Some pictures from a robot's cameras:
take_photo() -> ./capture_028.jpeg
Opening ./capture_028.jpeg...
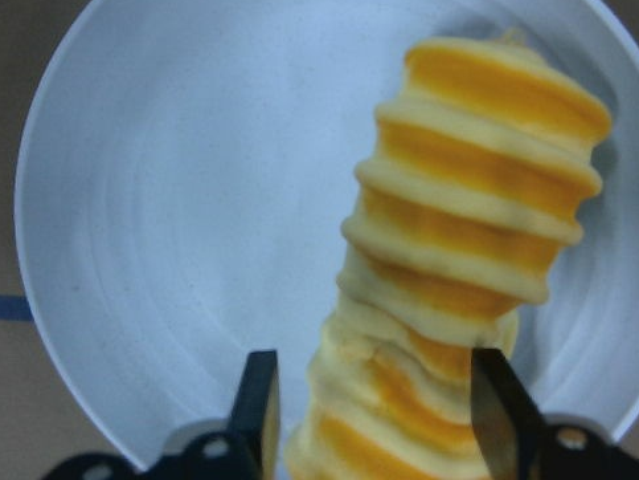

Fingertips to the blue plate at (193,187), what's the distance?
The gap is 9.0 centimetres.
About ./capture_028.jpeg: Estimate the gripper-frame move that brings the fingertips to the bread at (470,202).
2.3 centimetres right, 4.8 centimetres up and 0.2 centimetres back, gripper frame.
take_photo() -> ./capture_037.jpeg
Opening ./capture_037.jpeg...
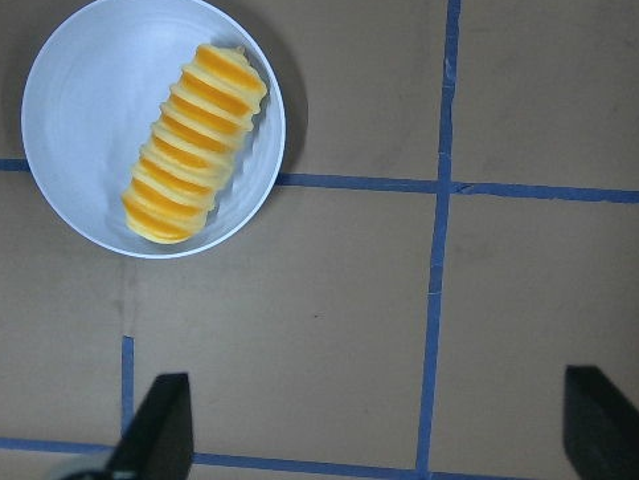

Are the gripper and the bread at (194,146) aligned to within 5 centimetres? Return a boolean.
False
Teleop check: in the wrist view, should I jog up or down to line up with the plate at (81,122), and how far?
You need 5.2 centimetres up.
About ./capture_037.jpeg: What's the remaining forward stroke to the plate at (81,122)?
The plate at (81,122) is 32.9 centimetres ahead.
